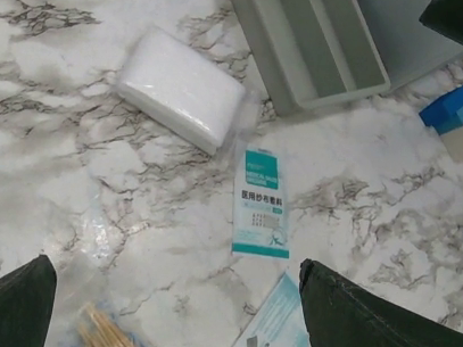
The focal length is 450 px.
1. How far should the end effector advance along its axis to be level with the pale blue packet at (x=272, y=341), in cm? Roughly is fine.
7 cm
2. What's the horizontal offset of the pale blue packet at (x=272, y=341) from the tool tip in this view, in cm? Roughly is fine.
Right by 7 cm
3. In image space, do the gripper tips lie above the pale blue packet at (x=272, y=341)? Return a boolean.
True
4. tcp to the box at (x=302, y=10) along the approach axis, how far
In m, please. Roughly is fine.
0.36 m
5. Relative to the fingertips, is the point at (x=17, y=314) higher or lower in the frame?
Lower
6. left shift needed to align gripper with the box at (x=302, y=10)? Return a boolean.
False
